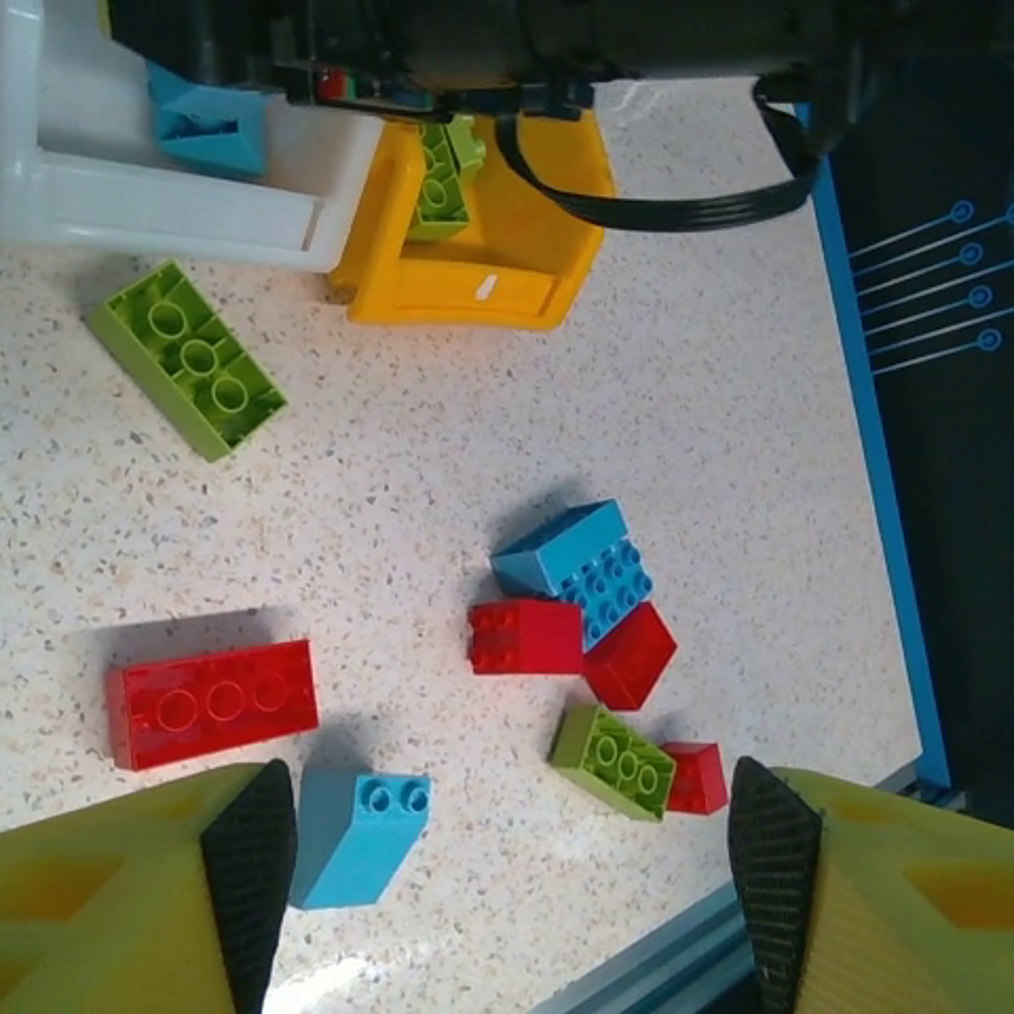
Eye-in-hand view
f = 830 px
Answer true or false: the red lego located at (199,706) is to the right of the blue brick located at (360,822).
false

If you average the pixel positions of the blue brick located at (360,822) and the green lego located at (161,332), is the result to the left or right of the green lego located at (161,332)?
right

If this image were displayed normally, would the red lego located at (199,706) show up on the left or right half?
left

